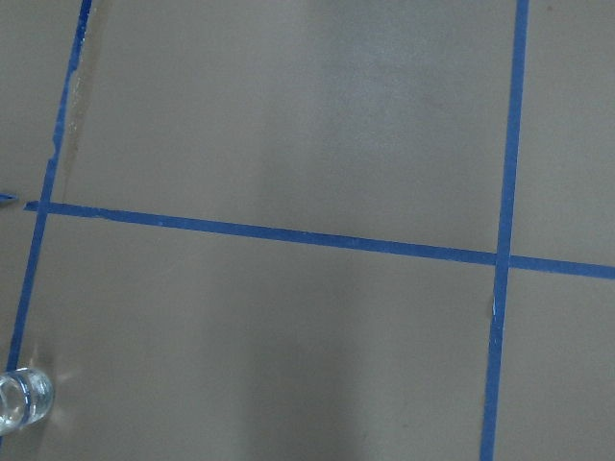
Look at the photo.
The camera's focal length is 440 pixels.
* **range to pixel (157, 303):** 0.383 metres.
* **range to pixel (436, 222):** 0.368 metres.
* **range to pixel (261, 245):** 0.380 metres.
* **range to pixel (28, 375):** 0.371 metres.
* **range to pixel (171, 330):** 0.379 metres.
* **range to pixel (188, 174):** 0.395 metres.
